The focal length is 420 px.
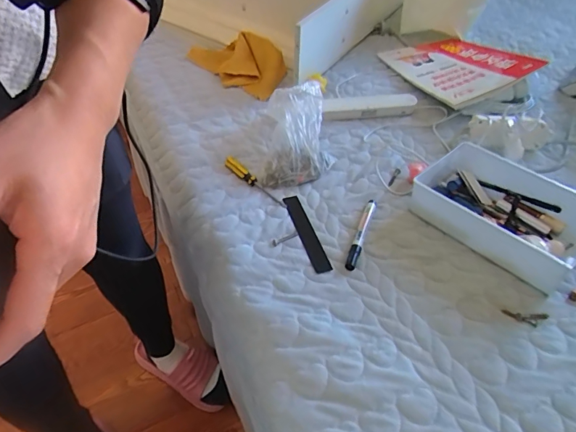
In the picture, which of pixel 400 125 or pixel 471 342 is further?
pixel 400 125

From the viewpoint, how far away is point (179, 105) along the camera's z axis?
0.82m

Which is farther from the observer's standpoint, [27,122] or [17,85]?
[17,85]

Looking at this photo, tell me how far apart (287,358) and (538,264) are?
0.32m

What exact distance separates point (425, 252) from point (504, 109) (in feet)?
1.05

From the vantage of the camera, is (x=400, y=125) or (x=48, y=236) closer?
(x=48, y=236)

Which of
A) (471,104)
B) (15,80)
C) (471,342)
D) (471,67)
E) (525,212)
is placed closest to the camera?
(15,80)

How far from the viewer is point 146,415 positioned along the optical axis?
2.830 feet

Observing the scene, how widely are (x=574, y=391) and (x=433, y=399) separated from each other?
5.85 inches

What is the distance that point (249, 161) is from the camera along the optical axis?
2.295 ft

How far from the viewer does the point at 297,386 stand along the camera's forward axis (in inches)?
17.53

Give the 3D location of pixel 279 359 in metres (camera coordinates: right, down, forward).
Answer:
(-0.009, 0.159, 0.463)

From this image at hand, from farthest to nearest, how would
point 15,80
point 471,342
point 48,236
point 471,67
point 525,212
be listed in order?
point 471,67, point 525,212, point 471,342, point 15,80, point 48,236

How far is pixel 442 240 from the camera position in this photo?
58.7 cm

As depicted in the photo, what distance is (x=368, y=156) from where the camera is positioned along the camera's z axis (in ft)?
2.37

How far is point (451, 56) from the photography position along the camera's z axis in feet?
2.93

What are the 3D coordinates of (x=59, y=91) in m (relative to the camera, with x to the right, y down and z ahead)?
(-0.120, -0.065, 0.219)

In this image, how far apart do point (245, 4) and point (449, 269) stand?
79.3 centimetres

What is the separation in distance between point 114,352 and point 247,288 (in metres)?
0.60

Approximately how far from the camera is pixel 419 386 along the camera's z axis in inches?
17.37

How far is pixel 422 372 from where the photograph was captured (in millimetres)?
455

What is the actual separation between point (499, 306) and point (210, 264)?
1.225 feet

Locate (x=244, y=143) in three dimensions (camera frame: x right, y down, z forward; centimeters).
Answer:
(-7.6, -12.8, 73.2)
